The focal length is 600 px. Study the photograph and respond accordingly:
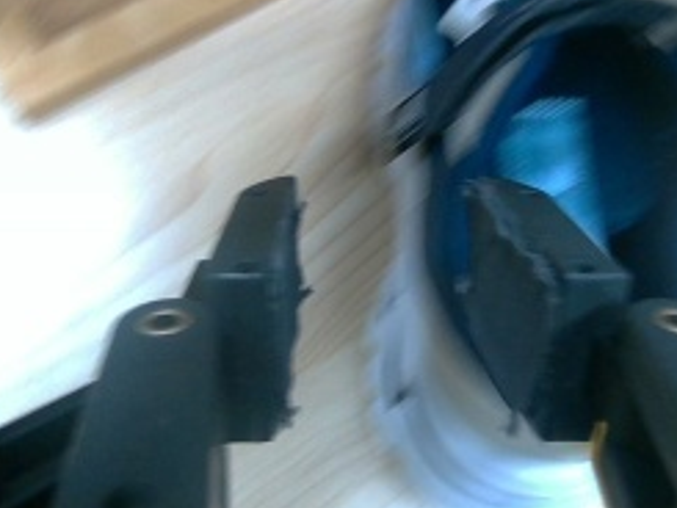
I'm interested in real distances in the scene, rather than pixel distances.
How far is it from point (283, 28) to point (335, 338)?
12.5cm

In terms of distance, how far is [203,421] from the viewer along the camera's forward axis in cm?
6.1

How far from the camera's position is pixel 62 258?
206mm

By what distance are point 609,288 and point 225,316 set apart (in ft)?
0.165

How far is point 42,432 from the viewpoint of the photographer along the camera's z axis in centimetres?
6.9

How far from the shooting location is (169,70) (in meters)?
0.229

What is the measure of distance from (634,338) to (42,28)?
0.235m

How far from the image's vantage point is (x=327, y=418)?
7.76 inches

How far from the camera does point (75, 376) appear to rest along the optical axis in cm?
19.6

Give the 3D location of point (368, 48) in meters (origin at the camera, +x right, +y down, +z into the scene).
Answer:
(0.012, -0.082, 0.238)

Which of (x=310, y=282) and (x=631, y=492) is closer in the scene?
(x=631, y=492)

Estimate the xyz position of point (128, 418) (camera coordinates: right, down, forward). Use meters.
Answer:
(-0.021, 0.017, 0.061)

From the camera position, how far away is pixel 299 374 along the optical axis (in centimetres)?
20.0

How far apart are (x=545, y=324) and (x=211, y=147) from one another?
0.551 ft

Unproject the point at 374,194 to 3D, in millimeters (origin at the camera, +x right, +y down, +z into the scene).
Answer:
(13, -22, 221)

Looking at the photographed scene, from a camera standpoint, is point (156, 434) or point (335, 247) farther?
point (335, 247)

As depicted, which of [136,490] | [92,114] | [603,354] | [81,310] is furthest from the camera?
[92,114]

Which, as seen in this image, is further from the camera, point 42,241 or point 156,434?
point 42,241

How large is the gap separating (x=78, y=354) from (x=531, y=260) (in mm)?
163

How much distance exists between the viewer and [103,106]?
0.732 feet

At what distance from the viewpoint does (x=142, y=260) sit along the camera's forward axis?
0.681 ft

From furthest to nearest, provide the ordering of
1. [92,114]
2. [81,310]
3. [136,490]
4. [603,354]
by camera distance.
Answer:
[92,114]
[81,310]
[603,354]
[136,490]

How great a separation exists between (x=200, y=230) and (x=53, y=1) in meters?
0.111
